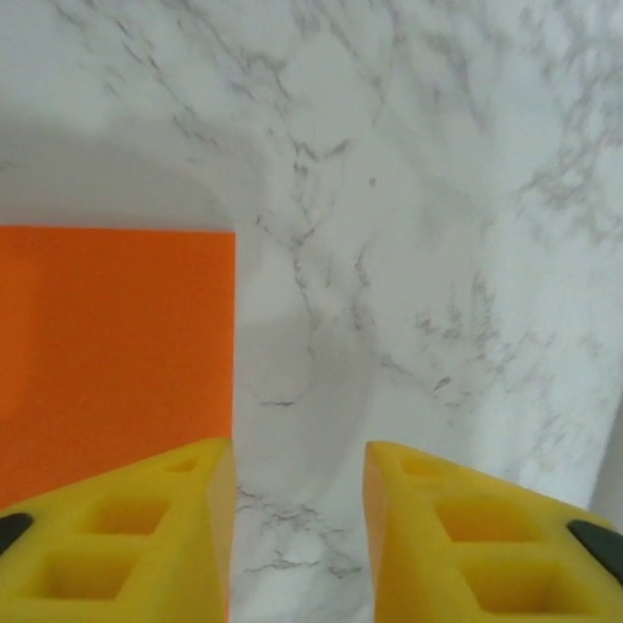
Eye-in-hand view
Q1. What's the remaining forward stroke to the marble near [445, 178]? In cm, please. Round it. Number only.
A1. 17

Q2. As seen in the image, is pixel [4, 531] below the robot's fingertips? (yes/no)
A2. yes

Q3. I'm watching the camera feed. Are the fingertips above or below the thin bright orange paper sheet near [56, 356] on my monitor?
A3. below

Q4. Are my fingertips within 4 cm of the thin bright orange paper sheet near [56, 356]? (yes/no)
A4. no

